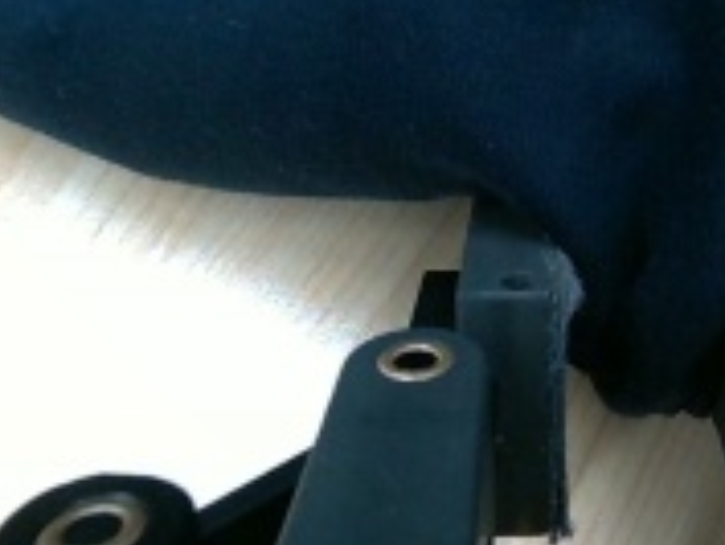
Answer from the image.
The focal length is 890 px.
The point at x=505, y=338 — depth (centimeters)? Around 7.7 cm.
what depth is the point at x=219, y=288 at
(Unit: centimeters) Around 13.3 cm.
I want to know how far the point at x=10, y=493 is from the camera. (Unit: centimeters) Around 13.0 cm.
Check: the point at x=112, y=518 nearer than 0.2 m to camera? Yes.
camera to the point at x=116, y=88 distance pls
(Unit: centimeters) Around 10.7 cm.
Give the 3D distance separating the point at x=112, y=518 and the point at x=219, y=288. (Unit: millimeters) Around 67 mm.
